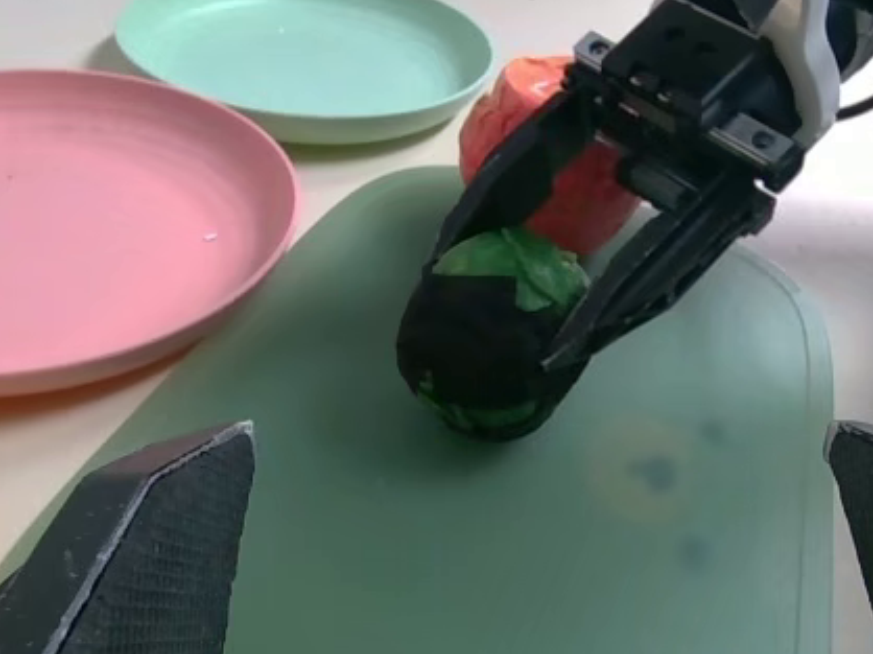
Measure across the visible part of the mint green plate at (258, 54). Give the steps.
True span ≈ 18.6 cm
Opposite edges: (123, 48), (490, 65)
Apparent span = √((490 − 123)² + (65 − 48)²) = 367 px
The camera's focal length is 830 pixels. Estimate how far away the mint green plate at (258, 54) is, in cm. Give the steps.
Distance = focal length × true span / apparent span = 830 × 18.6 / 367 = 42.1 cm
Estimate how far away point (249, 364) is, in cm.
27.3
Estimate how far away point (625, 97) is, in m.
0.247
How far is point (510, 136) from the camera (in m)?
0.269
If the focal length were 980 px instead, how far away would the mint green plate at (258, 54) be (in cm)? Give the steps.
Distance = focal length × true span / apparent span = 980 × 18.6 / 367 = 49.7 cm
